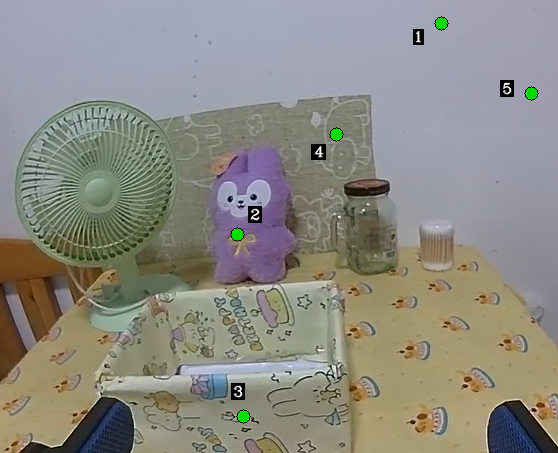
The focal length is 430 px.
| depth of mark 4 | 72 centimetres |
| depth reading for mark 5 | 66 centimetres |
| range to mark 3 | 29 centimetres |
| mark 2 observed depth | 67 centimetres |
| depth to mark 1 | 65 centimetres |
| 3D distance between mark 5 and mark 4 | 38 centimetres |
